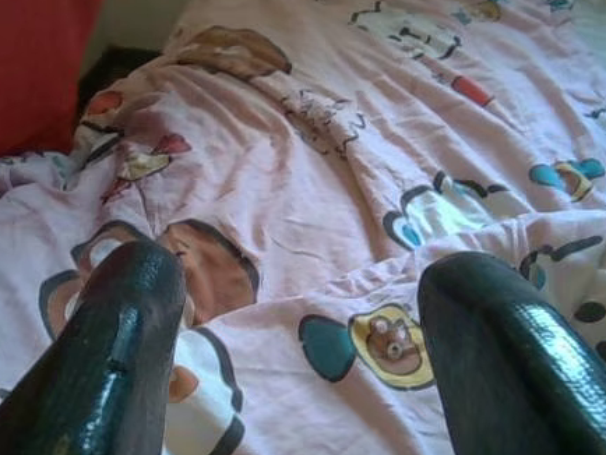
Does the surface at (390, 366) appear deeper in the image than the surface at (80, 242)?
nope
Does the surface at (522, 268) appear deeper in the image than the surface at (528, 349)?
yep
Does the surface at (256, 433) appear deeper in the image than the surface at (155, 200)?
nope
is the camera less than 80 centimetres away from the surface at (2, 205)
yep
